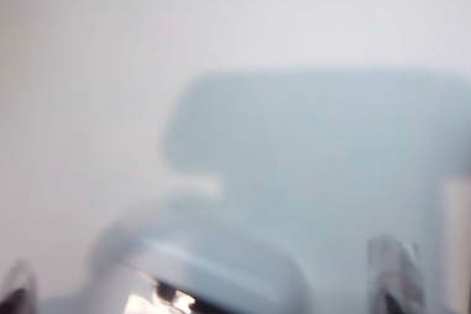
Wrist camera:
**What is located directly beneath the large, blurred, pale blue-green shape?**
A rounded greyish shape with bright reflections

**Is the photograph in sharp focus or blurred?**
The photograph is heavily blurred.

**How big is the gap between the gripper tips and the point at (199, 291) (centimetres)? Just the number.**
3.1

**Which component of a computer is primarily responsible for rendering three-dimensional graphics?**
The graphics processing unit

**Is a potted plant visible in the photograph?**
No, there is no potted plant visible in the photograph.

